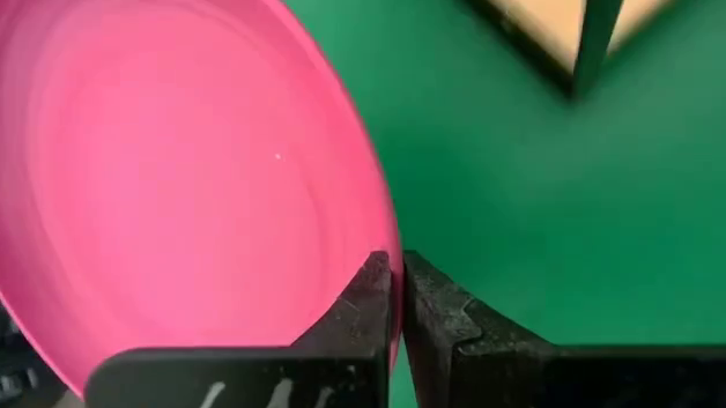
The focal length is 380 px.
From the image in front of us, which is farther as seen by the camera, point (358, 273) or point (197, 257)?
point (197, 257)

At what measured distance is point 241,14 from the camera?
11.0 centimetres

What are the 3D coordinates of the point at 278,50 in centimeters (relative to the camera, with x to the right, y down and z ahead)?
(-2.5, -4.5, 11.0)

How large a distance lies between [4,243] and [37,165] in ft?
0.128

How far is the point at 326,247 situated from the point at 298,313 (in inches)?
1.15

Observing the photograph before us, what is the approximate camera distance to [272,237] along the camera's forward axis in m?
0.135

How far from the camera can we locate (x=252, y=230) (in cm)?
13.8

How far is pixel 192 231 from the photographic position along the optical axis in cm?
15.0

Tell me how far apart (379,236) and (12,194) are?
17.5 centimetres

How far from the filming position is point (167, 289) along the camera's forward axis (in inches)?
6.30

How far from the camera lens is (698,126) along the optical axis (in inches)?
5.84

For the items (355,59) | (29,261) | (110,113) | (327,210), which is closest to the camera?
(327,210)

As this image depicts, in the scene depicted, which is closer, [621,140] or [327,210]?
[327,210]

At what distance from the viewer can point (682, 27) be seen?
15.1cm

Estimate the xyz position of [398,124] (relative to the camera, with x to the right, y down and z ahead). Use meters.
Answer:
(0.020, -0.044, 0.209)

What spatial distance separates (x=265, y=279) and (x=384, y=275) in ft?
0.231

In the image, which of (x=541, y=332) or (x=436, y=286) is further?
(x=541, y=332)

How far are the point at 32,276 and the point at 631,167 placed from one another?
27.2 cm

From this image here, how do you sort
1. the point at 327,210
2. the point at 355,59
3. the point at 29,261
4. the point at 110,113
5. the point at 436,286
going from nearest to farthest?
the point at 436,286, the point at 327,210, the point at 110,113, the point at 29,261, the point at 355,59

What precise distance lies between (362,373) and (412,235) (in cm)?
17.3

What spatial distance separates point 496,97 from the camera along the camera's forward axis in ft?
0.605

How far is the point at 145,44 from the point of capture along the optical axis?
13.0cm

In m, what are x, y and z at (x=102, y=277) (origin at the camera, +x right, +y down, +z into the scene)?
(-0.120, 0.034, 0.170)
